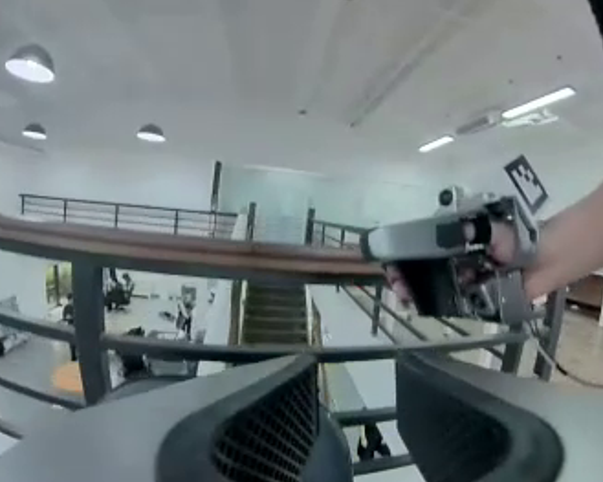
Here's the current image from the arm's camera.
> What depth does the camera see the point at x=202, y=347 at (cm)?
56.1 cm from the camera.
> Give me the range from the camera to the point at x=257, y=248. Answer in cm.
It's about 54.2 cm away.
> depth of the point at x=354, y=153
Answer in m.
I'd estimate 6.938 m.
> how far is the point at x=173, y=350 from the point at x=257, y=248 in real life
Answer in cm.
Close to 28.0 cm.
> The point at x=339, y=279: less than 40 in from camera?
Yes.
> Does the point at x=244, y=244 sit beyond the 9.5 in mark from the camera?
Yes.
